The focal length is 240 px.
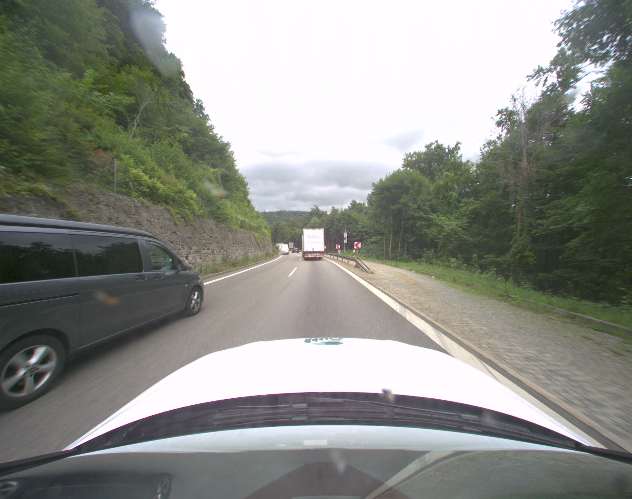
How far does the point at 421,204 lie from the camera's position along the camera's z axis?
94.0 ft

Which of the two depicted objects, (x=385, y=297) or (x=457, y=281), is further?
(x=457, y=281)

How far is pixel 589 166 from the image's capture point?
10.5m

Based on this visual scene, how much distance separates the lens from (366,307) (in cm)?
600

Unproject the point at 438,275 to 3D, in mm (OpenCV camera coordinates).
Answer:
(7636, 1777, 15362)

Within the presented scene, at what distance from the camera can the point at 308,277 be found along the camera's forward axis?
12965 millimetres

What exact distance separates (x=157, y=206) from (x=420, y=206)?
1077 inches

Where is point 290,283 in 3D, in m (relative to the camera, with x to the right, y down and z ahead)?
(-1.31, 1.56, 10.48)

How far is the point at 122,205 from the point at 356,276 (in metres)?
11.0

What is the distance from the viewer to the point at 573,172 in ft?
35.1

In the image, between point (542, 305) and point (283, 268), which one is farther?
point (283, 268)

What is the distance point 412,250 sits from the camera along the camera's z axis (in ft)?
103

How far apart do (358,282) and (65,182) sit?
11011 mm

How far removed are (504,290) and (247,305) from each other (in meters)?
9.19

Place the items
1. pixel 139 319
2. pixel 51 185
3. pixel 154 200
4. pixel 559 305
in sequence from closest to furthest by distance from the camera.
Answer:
pixel 139 319, pixel 559 305, pixel 51 185, pixel 154 200

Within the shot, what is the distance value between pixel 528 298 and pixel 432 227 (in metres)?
22.9

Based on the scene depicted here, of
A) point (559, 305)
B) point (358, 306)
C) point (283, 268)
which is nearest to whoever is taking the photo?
point (358, 306)

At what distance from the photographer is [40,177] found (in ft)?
23.0

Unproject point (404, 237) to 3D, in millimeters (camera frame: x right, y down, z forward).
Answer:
(13636, -1658, 38453)

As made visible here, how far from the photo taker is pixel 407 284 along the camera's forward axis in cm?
1076

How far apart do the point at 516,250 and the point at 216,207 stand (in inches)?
903

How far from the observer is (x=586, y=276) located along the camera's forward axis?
44.2 ft

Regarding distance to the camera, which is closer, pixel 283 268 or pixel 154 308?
pixel 154 308
